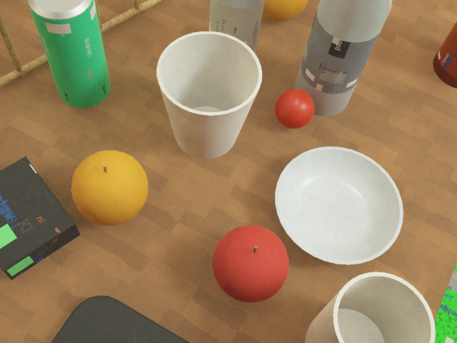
Prompt: width check, the cup at (208,87) vs 6 centimetres: is it wider
Response: yes

Prompt: The box at (29,219) and the cup at (208,87): which of them is farther from the lens?
Response: the cup

Prompt: How wide do my fingers need to spread to hold the bowl at (338,205)? Round it. Don't use digits.
Response: twelve centimetres

